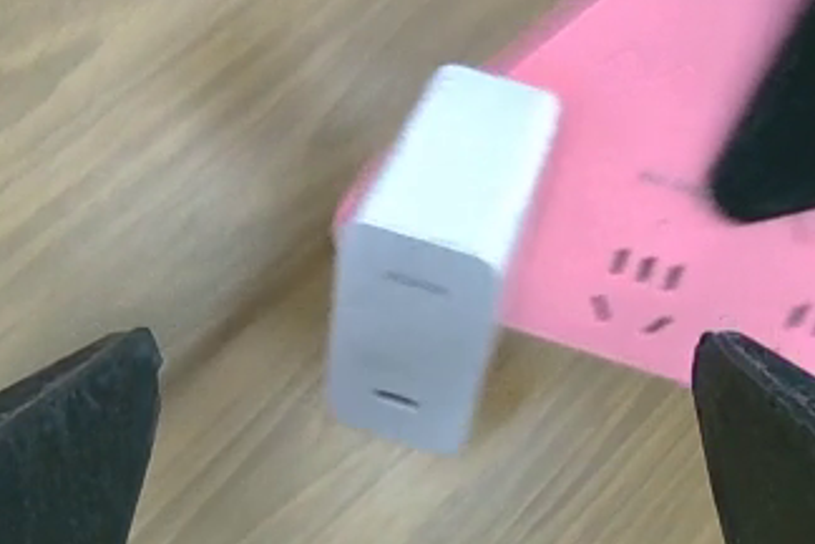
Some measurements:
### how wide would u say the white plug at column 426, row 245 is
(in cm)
2.9cm

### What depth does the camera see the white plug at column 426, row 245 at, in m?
0.161m

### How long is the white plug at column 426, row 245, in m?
0.077m

